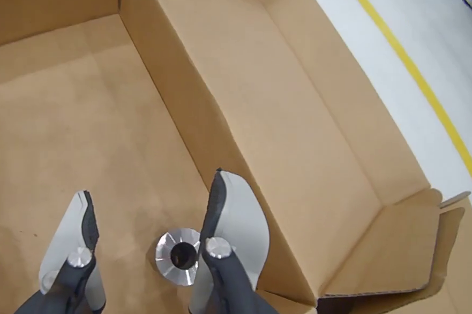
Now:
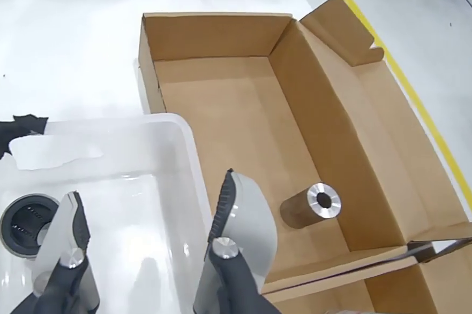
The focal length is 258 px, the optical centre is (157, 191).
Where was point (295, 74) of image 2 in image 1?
[149, 37]
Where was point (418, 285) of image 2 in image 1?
out of view
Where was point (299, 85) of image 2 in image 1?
[157, 54]
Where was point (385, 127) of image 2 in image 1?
[309, 77]
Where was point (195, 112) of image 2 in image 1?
[7, 135]
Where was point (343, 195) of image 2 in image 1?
hidden
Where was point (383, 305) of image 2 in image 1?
out of view
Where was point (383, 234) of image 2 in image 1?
[287, 277]
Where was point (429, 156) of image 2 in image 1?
[372, 106]
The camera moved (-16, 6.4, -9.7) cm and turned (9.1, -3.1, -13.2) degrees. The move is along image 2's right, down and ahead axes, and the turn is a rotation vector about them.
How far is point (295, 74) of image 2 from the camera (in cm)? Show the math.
Same point in image 1: (149, 37)
Lens distortion: too large to triangulate
Estimated depth ≈ 34.6 cm
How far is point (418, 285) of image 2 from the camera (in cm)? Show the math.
Same point in image 1: out of view, so can't triangulate
Estimated depth ≈ 23.3 cm
